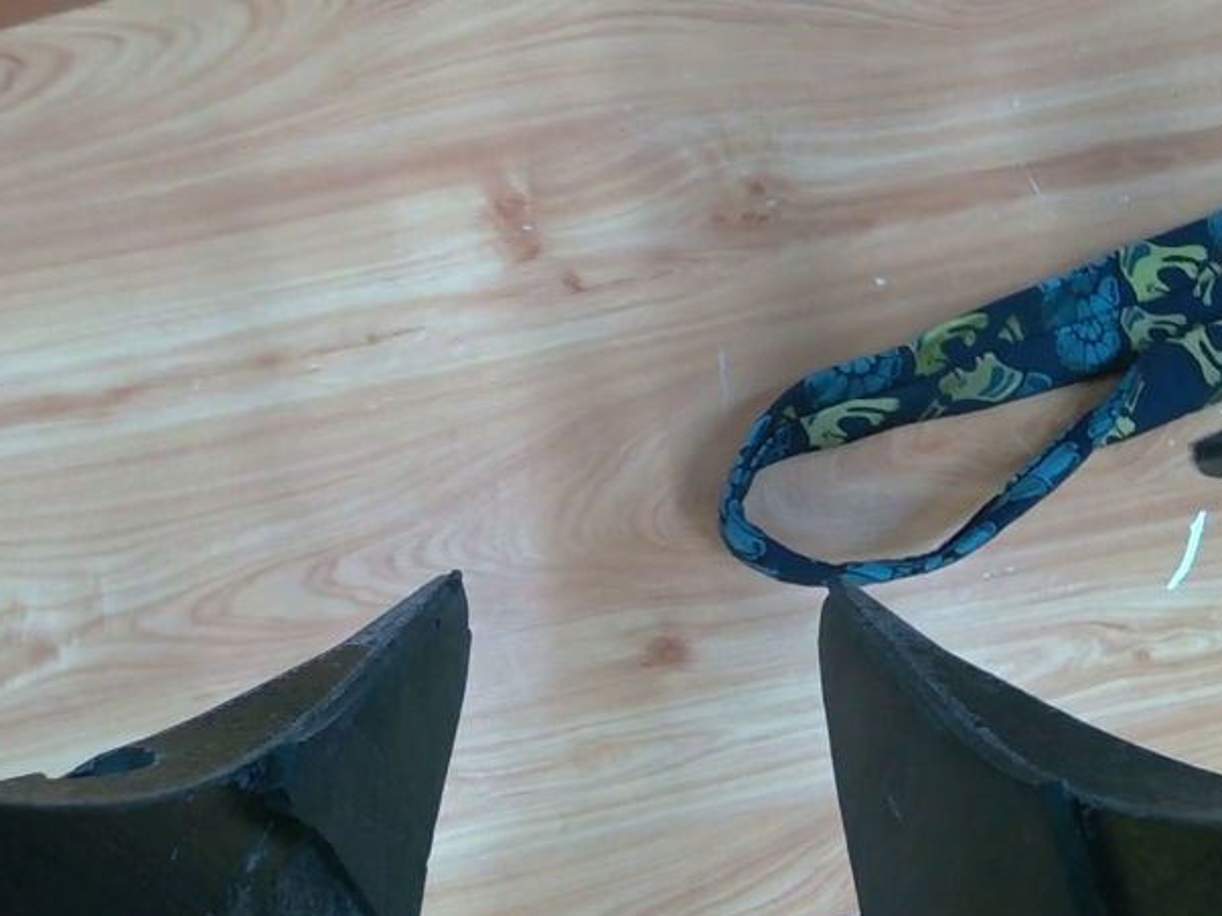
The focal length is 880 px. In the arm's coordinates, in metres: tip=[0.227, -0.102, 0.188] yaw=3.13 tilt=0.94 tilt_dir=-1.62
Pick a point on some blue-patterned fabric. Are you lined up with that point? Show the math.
Blue-patterned fabric: at (1152, 315)
Spot straight below the gripper: (620, 566)
Gap right in the image ≈ 0.204 m
Gap up in the image ≈ 0.098 m
Image right, in the arm's axes = (cos(yaw), sin(yaw)) = (cos(3.13), sin(3.13)) = (-1.000, 0.012)
Image up, in the arm's axes = (-sin(yaw), cos(yaw)) = (-0.012, -1.000)
Move = gap right * image right + gap up * image up = 0.204 * (-1.000, 0.012) + 0.098 * (-0.012, -1.000) = (-0.205, -0.096) m
Target = tip + move = (0.227, -0.102) + (-0.205, -0.096) = (0.022, -0.198) m
Distance to move = sqrt((-0.205)^2 + (-0.096)^2) = 0.226 m
Lined up (within 0.02 m)? 0.226 >= 0.02, so no
